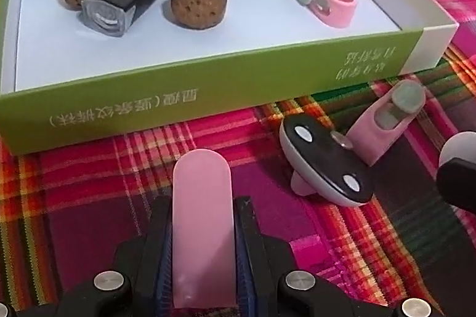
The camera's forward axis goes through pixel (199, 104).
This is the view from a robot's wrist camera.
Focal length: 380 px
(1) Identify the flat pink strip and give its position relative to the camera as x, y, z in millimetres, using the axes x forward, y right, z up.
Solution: (105, 0, -32)
